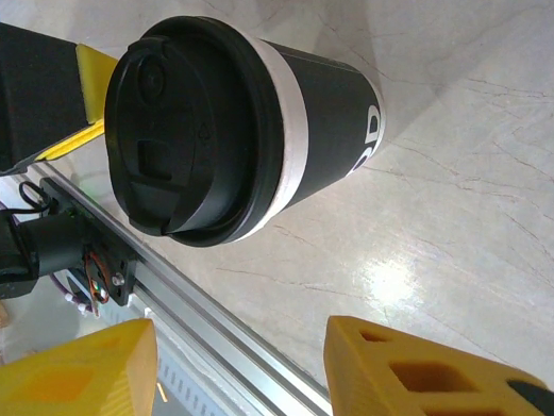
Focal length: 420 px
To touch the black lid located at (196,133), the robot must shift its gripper 0.01 m to the left, 0.03 m up and 0.06 m forward.
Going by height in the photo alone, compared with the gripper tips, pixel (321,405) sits lower.
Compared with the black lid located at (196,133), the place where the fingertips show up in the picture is lower.
